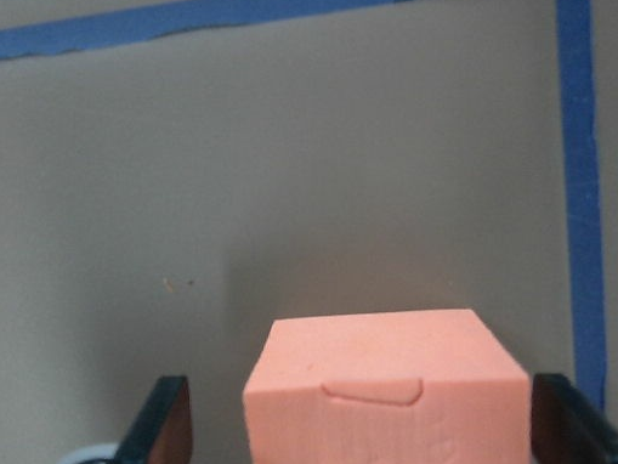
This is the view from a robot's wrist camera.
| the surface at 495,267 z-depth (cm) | 17.0 |
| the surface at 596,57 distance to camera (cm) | 16.0 |
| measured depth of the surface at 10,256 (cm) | 18.2 |
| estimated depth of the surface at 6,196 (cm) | 18.0 |
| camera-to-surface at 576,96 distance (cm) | 16.2 |
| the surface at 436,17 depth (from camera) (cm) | 16.3 |
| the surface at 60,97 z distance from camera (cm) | 17.4 |
